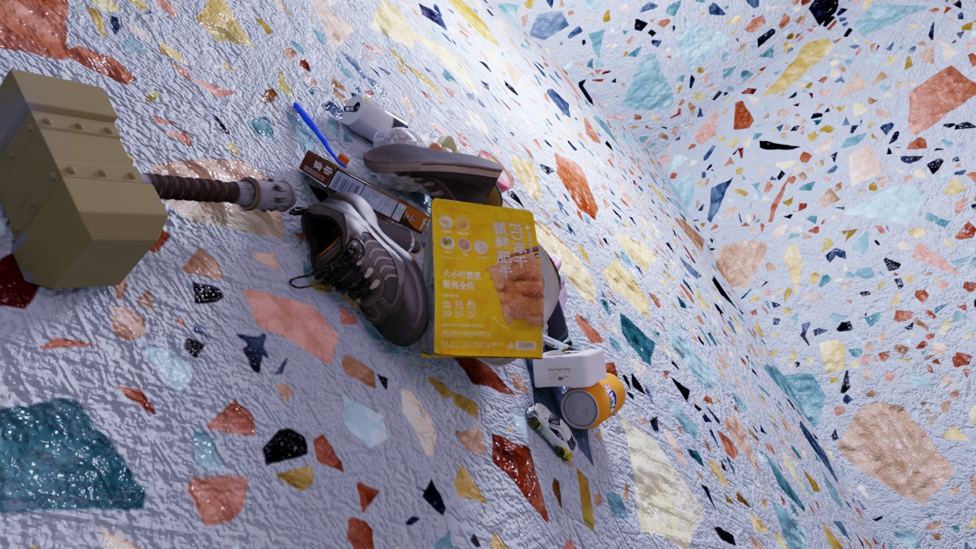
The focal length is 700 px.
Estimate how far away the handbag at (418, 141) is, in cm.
124.2
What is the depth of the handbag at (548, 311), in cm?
107.3
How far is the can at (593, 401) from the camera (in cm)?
123.4
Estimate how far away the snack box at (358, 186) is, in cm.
107.5
